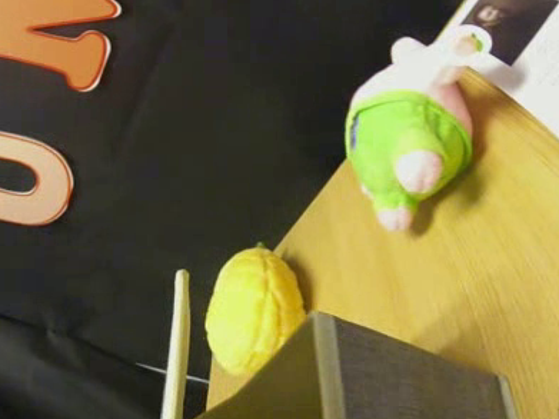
Q1. distance camera the spot at pixel x=39, y=288
A1. Around 37.7 inches.

Q2. From where the camera sits, does the yellow ball-like toy at x=253, y=305 lie nearer than the spot at pixel x=245, y=190? Don't guess: give "None" if it isn't shown.
A2. Yes

Q3. Which is closest to the camera between the table at x=508, y=248 and the spot at pixel x=95, y=392? Don't guess: give "None" if it isn't shown.
A3. I'd say the table at x=508, y=248.

